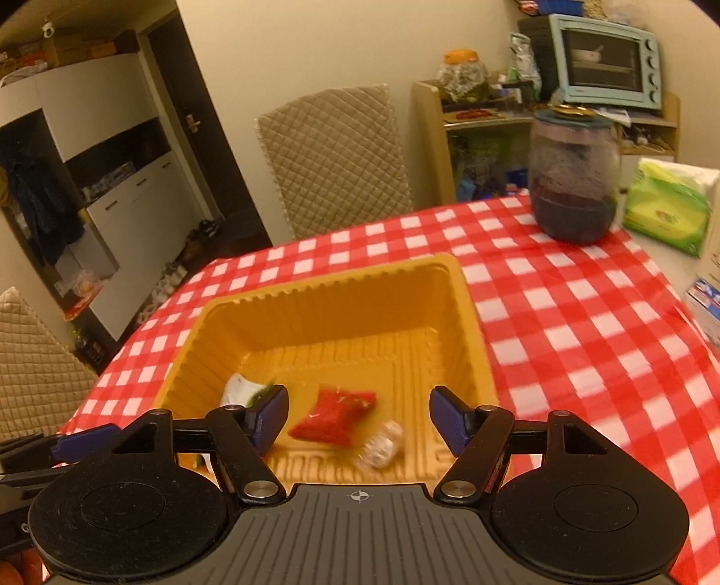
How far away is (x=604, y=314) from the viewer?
272 mm

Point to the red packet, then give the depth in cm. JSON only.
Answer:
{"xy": [335, 414], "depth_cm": 24.5}

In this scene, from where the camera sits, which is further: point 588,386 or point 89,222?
point 89,222

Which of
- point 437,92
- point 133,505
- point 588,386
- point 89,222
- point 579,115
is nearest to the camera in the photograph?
point 133,505

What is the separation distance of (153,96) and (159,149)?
52.0 centimetres

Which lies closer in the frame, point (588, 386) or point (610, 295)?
point (588, 386)

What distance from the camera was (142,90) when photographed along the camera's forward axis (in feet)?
6.479

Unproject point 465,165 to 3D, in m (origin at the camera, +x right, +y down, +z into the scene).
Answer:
(0.381, -0.524, 1.092)

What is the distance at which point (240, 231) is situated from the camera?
270.5 cm

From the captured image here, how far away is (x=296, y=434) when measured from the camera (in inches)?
9.63

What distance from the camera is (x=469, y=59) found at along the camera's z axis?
796 millimetres

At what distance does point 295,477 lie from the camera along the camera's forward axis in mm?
241

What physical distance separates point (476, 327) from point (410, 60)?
113.2 cm

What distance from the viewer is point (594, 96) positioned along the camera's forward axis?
0.684 meters

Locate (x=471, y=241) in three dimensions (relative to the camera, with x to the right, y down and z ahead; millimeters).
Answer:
(146, -90, 415)

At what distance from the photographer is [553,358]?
25.8cm

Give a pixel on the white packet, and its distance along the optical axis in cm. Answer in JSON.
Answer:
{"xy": [241, 389], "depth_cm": 30.3}

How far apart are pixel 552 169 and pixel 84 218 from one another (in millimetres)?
2383

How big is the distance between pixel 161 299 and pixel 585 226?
2.402 meters
